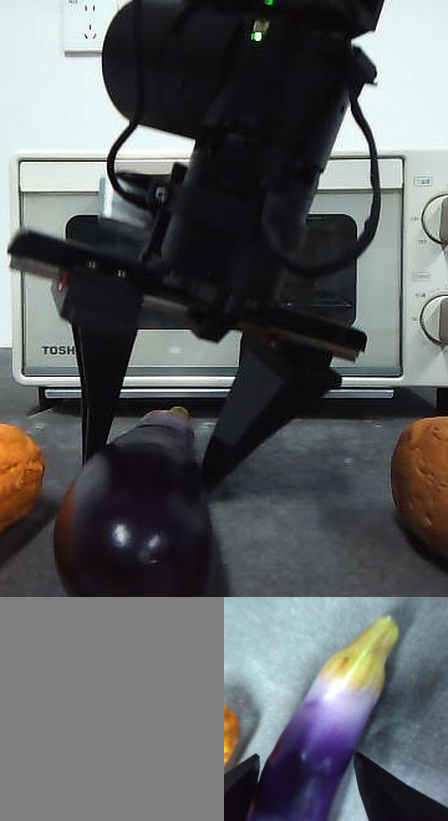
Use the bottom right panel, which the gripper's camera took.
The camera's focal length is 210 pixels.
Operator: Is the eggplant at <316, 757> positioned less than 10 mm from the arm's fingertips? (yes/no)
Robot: No.
